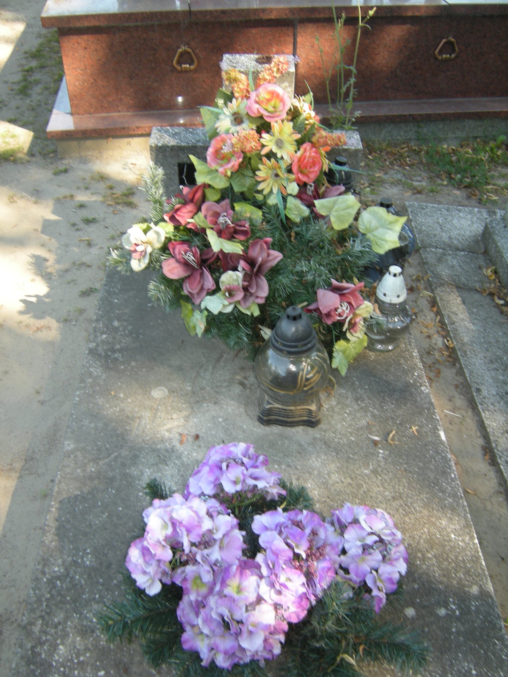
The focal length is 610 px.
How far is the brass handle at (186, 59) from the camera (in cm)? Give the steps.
Edges: (183, 44), (183, 71)
Real size ≈ 11.9 cm
Size in the image = 71 − 44 = 27 px
Depth = focal length × real size ÷ size in the image = 610 × 11.9 ÷ 27 = 268.9 cm
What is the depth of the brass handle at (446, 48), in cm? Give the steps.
Edges: (449, 35), (449, 60)
Real size ≈ 11.0 cm
Size in the image = 60 − 35 = 25 px
Depth = focal length × real size ÷ size in the image = 610 × 11.0 ÷ 25 = 268.4 cm
